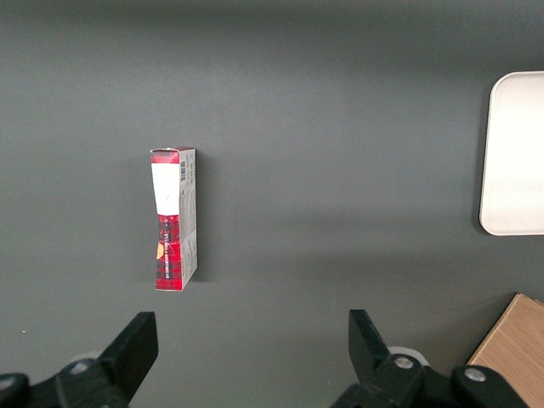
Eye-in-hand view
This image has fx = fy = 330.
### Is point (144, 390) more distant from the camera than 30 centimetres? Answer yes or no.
yes

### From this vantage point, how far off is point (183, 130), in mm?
Approximately 526 millimetres.

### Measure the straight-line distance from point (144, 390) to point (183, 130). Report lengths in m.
Somewhere around 0.489 metres.

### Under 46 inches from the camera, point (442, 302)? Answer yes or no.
yes

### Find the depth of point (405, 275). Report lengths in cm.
Its depth is about 57.6 centimetres.

